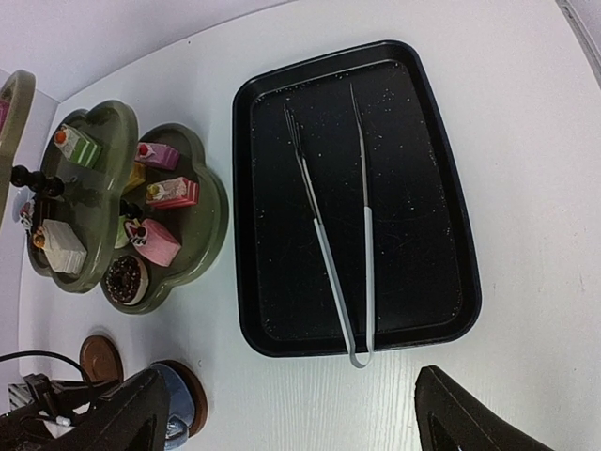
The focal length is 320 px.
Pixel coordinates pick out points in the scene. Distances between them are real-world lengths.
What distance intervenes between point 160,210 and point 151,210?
0.016m

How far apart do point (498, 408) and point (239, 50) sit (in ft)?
1.904

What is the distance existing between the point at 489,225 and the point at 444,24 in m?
0.276

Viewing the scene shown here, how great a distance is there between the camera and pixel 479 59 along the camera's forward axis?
12.50 inches

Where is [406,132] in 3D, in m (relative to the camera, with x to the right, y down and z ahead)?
(0.124, -0.104, 0.333)

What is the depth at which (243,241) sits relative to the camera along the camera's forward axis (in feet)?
1.162

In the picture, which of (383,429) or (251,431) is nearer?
(383,429)

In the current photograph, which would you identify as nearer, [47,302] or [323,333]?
[323,333]

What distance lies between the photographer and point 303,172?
14.33 inches

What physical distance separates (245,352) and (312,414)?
0.336ft

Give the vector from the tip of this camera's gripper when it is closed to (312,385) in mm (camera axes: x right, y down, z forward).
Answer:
(19, 115, 217)

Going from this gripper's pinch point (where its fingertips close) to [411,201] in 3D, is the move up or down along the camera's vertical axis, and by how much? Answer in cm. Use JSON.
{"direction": "up", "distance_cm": 7.7}

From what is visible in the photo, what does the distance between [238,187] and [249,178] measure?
0.077 feet

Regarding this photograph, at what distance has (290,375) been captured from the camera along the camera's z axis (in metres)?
0.321

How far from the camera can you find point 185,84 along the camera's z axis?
0.481 m

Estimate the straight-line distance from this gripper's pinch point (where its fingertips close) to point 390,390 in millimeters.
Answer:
239

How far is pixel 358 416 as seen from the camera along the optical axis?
0.287m

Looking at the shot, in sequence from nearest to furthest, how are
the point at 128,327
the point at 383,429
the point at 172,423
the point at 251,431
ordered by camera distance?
the point at 383,429, the point at 172,423, the point at 251,431, the point at 128,327

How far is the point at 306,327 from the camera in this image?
1.068ft

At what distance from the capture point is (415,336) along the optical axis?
0.277 m

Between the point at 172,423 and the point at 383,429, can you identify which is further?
the point at 172,423

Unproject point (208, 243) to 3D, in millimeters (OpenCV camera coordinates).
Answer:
(-101, 21, 373)

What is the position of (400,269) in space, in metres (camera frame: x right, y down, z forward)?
(0.105, 0.043, 0.306)

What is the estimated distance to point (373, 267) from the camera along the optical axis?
293mm

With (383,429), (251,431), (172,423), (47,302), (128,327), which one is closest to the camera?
(383,429)

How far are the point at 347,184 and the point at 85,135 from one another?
304mm

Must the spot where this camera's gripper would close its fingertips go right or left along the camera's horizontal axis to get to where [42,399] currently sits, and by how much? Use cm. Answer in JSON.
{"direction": "left", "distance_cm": 23.2}
